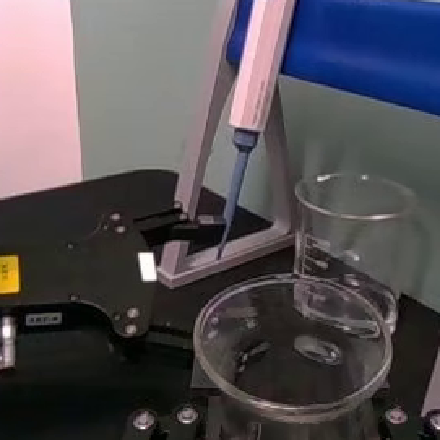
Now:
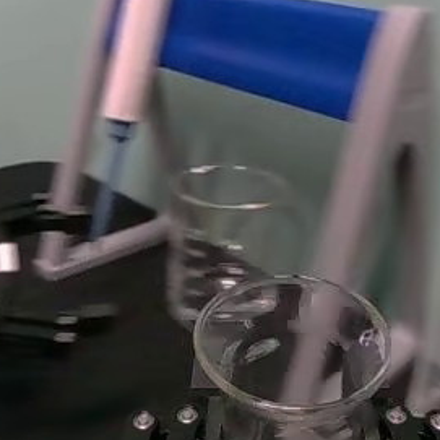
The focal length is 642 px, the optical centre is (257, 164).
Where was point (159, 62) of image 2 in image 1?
[282, 70]
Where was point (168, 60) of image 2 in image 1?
[290, 68]
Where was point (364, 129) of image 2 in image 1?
out of view
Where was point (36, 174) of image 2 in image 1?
[147, 182]
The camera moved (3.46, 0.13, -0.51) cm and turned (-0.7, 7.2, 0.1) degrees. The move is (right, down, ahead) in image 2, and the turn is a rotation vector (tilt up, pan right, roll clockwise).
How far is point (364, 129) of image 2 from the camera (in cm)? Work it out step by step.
Same point in image 1: out of view, so can't triangulate
Depth by eye ≈ 36.8 cm
